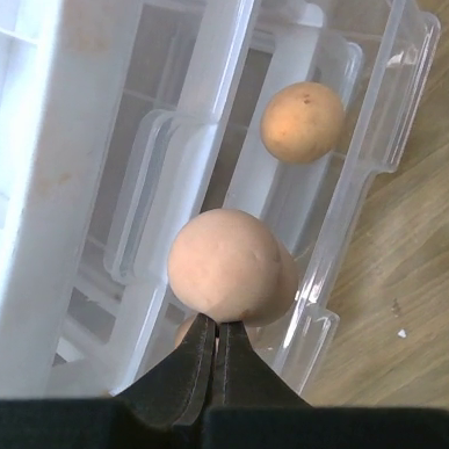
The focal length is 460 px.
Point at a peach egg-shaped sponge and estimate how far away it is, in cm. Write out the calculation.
Location: (223, 258)
Endpoints: (175, 239), (277, 290)
Span in pixels = sqrt((277 - 175)**2 + (290 - 239)**2) = 114 px
Actual span ~ 3.5 cm
Distance = focal length * actual span / span in pixels = 460 * 3.5 / 114 = 14.1 cm
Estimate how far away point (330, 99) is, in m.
0.21
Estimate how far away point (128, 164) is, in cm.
18.8
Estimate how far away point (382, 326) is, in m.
0.31
